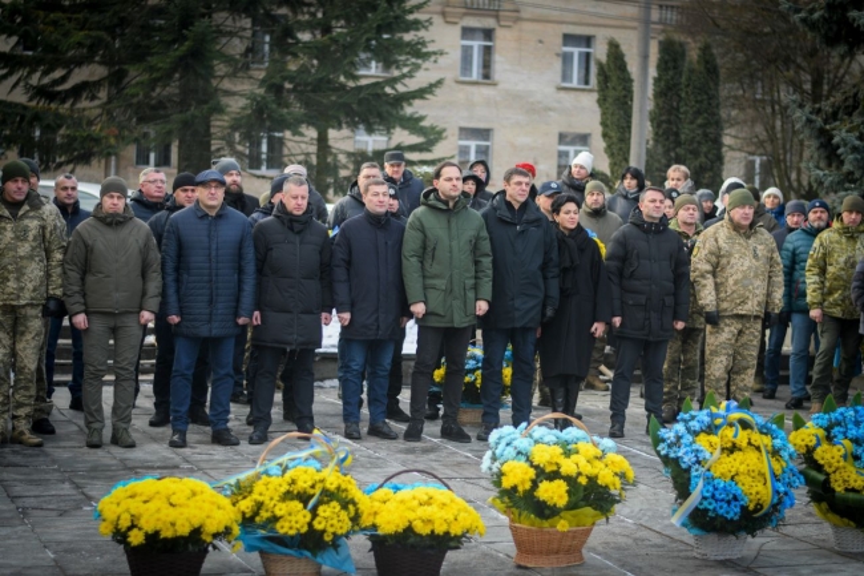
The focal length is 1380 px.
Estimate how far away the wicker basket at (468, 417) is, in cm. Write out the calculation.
Endpoints: (458, 415), (481, 415)
Physical size ≈ 21.3 cm
Size in the image = 481 − 458 = 23 px
Distance = focal length × physical size ÷ size in the image = 1380 × 21.3 ÷ 23 = 1278.0 cm
